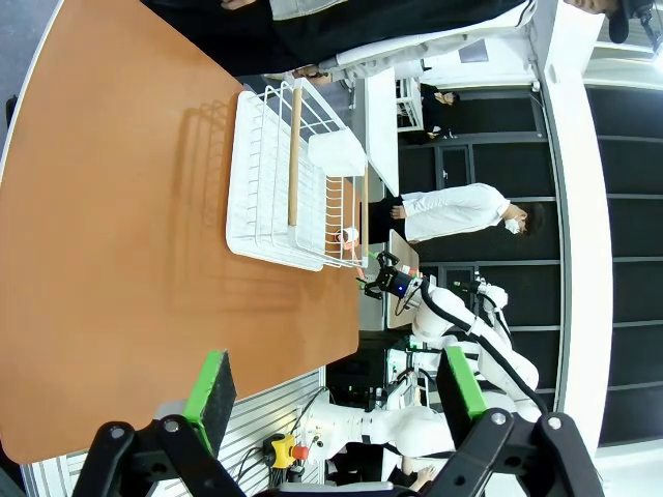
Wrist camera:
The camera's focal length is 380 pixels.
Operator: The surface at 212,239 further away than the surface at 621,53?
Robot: no
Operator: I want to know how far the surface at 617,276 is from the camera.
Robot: 2.934 m
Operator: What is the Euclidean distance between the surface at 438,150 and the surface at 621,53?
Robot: 2.496 m
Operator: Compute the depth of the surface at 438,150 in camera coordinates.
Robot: 3.946 m
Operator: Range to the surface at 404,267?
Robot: 1.141 m
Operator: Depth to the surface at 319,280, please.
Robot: 1.002 m
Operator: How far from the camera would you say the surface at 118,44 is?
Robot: 0.385 m
